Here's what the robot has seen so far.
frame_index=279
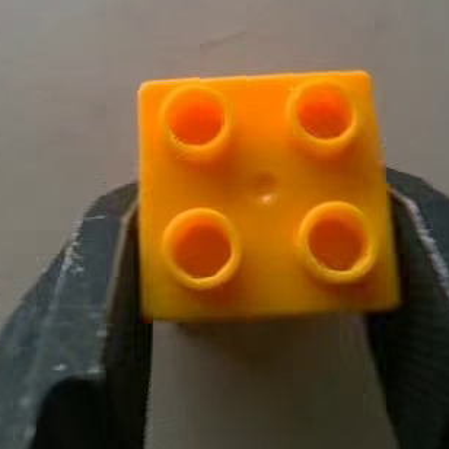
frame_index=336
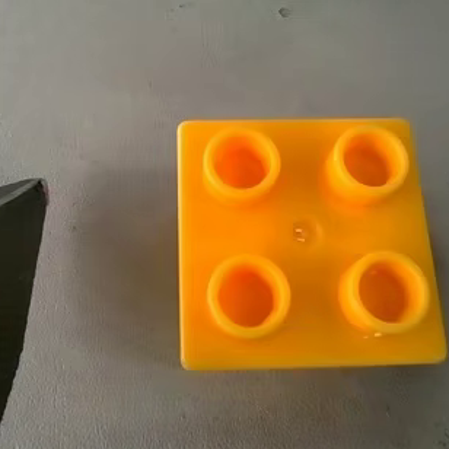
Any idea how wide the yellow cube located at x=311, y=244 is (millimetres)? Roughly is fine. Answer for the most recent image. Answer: ~38 millimeters
